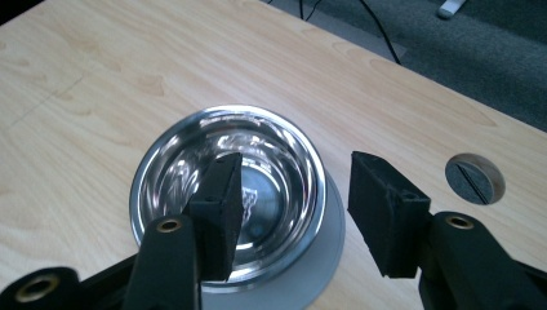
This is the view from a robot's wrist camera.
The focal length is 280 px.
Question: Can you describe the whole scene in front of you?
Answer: A shiny metal bowl sits on a grey round base on a light wooden table, with my black gripper fingers in front. There is a round cable hole in the tabletop on the right. Beyond the table edge I can see a dark carpeted floor and some black cables.

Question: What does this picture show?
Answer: It shows a shiny metal bowl on a light wood table, seen past the two black fingers of a gripper.

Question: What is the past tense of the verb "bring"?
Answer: The past tense of "bring" is "brought".

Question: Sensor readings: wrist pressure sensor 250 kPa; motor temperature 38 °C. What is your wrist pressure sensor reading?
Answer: My wrist pressure sensor reads 250 kPa.

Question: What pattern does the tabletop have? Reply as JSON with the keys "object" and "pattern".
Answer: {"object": "tabletop", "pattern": "wood grain"}

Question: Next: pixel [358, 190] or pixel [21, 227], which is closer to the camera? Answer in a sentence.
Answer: Pixel [358, 190] is the nearer one.

